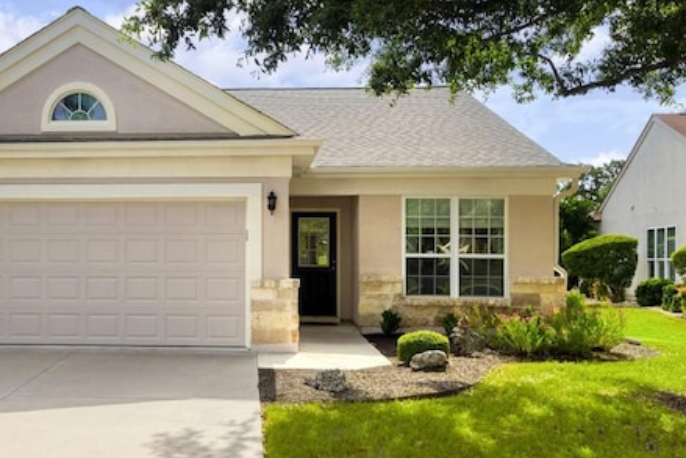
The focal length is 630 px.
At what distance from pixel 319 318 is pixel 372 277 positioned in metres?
1.93

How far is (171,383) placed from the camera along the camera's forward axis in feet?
24.7

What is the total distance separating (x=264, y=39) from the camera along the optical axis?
6743mm

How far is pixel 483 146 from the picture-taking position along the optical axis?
12.6 m

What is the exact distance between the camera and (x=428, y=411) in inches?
256

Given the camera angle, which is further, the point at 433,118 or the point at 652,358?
the point at 433,118

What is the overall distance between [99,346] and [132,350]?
55 centimetres

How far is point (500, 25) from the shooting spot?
7.59 metres

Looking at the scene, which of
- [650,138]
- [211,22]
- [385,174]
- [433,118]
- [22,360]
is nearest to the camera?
[211,22]

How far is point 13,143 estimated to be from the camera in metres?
9.05

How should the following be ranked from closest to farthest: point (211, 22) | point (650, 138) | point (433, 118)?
point (211, 22) → point (433, 118) → point (650, 138)

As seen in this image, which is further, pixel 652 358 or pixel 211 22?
pixel 652 358

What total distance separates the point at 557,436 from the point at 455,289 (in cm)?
631

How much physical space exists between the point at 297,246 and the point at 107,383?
6.41 metres

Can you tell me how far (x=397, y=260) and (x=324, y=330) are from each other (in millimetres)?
1912

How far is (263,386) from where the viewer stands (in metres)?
7.48

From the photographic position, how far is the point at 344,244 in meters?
13.2

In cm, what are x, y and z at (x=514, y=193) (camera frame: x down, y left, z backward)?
(-67, -315, -1193)

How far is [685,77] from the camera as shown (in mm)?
9837

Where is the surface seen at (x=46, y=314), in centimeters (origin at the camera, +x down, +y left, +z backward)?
(131, 451, -935)

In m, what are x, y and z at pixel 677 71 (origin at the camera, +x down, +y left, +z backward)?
(-2.31, -4.86, -9.57)

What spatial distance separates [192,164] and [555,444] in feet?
20.1

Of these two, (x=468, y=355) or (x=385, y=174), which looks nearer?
(x=468, y=355)
